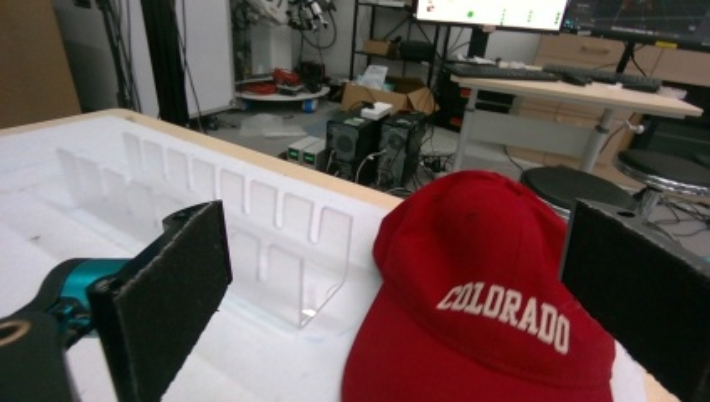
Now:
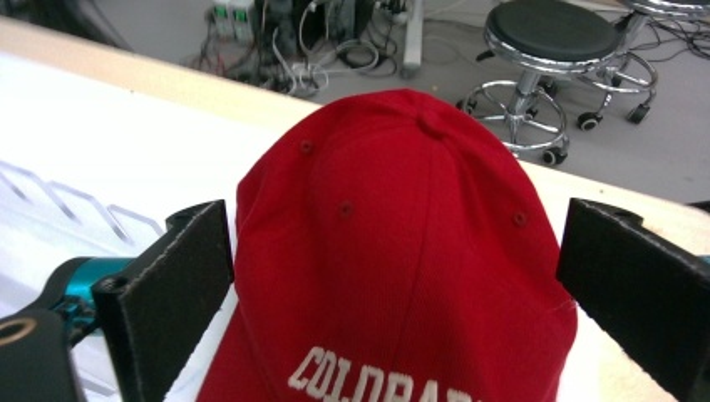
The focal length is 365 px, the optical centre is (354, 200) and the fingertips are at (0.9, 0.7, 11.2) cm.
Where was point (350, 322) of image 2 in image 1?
[481, 265]
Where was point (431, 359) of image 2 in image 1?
[531, 285]
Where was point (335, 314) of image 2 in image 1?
[469, 265]
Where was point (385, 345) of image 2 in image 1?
[505, 275]
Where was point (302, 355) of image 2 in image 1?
[445, 293]
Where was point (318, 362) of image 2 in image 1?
[458, 293]
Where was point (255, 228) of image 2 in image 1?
[404, 234]
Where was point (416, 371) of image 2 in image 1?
[523, 290]
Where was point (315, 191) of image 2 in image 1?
[448, 212]
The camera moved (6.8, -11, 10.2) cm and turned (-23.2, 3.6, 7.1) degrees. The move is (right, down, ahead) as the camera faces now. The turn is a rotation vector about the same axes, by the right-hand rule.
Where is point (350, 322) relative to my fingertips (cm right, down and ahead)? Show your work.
Match in image 1: (481, 265)
Lens distortion: small
Without the rotation = (481, 265) rotated by (23.2, -3.6, -7.1) degrees = (455, 101)
Disparity in y = 101 - 322 = -221 px
Pixels from centre = 101 - 200 = -99 px
Depth = (focal length * move down - pixels from centre * move ahead) / disparity = (365 * (-11) - (-99) * 10.2) / (-221) = (-4015 - (-1009.8)) / (-221) = -3005.2 / (-221) = 13.6 cm
Right of the camera = (x - centre x) * depth / focal length = (350 - 354) * 13.6 / 365 = -0.1 cm
Down from the camera = (y - centre y) * depth / focal length = (322 - 200) * 13.6 / 365 = 4.5 cm
From the fingertips = (right, down, depth) - fingertips = (-0.1, 4.5, 13.6) - (0.9, 0.7, 11.2) = (-1.0, 3.8, 2.4) cm
Between the fingers? no
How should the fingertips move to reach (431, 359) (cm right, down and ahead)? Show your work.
Match in image 1: (531, 285)
Lens distortion: small
Without the rotation = (531, 285) rotated by (23.2, -3.6, -7.1) degrees = (503, 114)
Disparity in y = 114 - 359 = -245 px
Pixels from centre = 114 - 200 = -86 px
Depth = (focal length * move down - pixels from centre * move ahead) / disparity = (365 * (-11) - (-86) * 10.2) / (-245) = (-4015 - (-877.2)) / (-245) = -3137.8 / (-245) = 12.8 cm
Right of the camera = (x - centre x) * depth / focal length = (431 - 354) * 12.8 / 365 = 2.7 cm
Down from the camera = (y - centre y) * depth / focal length = (359 - 200) * 12.8 / 365 = 5.6 cm
From the fingertips = (right, down, depth) - fingertips = (2.7, 5.6, 12.8) - (0.9, 0.7, 11.2) = (1.8, 4.9, 1.6) cm
Between the fingers? no
